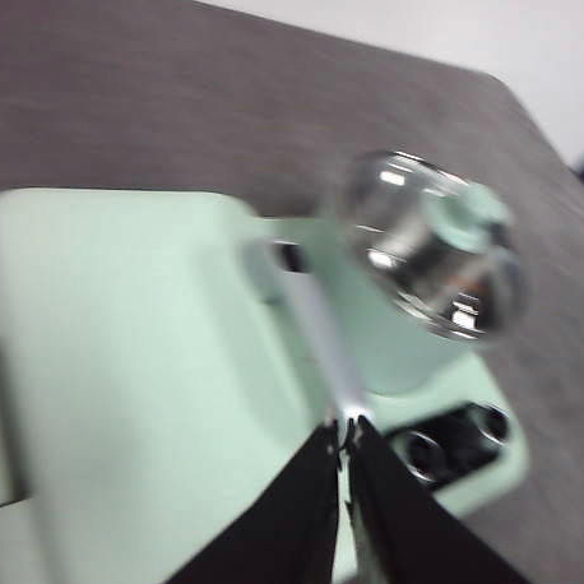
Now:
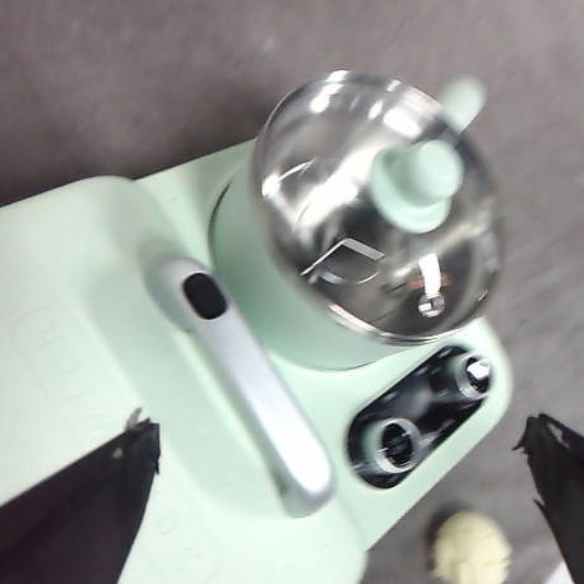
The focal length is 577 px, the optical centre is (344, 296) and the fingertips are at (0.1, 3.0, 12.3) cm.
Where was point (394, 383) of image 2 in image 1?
[425, 419]
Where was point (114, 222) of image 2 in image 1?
[221, 219]
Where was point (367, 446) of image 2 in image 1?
[397, 453]
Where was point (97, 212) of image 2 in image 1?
[210, 210]
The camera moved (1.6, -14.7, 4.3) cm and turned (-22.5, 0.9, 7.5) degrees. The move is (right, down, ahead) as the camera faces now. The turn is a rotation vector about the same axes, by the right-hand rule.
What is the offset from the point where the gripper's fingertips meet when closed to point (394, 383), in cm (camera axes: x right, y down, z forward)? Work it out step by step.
Match in image 1: (425, 419)
Lens distortion: small
With the camera's turn undone = (425, 419) rotated by (22.5, -0.9, -7.5) degrees = (416, 179)
Disparity in y = 179 − 383 = -204 px
Pixels from centre = 179 − 296 = -117 px
Depth = (focal length × move down − pixels from centre × move ahead) / disparity = (577 × (-14.7) − (-117) × 4.3) / (-204) = (-8481.9 − (-503.1)) / (-204) = -7978.8 / (-204) = 39.1 cm
Right of the camera = (x − centre x) × depth / focal length = (394 − 344) × 39.1 / 577 = 3.4 cm
Down from the camera = (y − centre y) × depth / focal length = (383 − 296) × 39.1 / 577 = 5.9 cm
Offset = (right, down, depth) − fingertips = (3.4, 5.9, 39.1) − (0.1, 3.0, 12.3) = (3.3, 2.9, 26.8) cm
Between the fingers? no
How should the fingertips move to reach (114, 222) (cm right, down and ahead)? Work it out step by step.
Match in image 1: (221, 219)
Lens distortion: small
With the camera's turn undone = (221, 219) rotated by (22.5, -0.9, -7.5) degrees = (167, -17)
Disparity in y = -17 − 222 = -239 px
Pixels from centre = -17 − 296 = -313 px
Depth = (focal length × move down − pixels from centre × move ahead) / disparity = (577 × (-14.7) − (-313) × 4.3) / (-239) = (-8481.9 − (-1345.9)) / (-239) = -7136 / (-239) = 29.9 cm
Right of the camera = (x − centre x) × depth / focal length = (114 − 344) × 29.9 / 577 = -11.9 cm
Down from the camera = (y − centre y) × depth / focal length = (222 − 296) × 29.9 / 577 = -3.8 cm
Offset = (right, down, depth) − fingertips = (-11.9, -3.8, 29.9) − (0.1, 3.0, 12.3) = (-12.0, -6.8, 17.6) cm
Between the fingers? no
